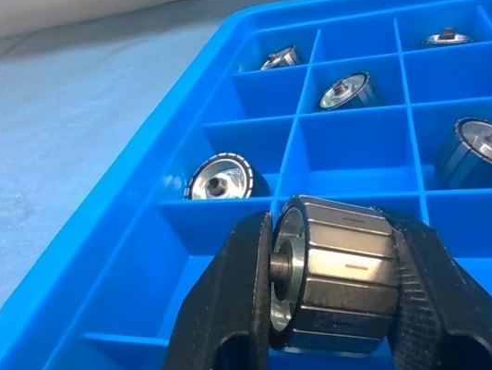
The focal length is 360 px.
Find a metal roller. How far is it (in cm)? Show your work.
Pixel: (333, 271)
Edges: (329, 350), (338, 202)
Size in pixels = sqrt((338 - 329)^2 + (350 - 202)^2) = 148 px
Physical size: about 3.2 cm
Distance from the camera = focal length * physical size / size in pixels = 360 * 3.2 / 148 = 7.8 cm
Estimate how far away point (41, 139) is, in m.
0.326
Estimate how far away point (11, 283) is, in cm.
19.4
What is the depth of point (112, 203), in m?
0.129
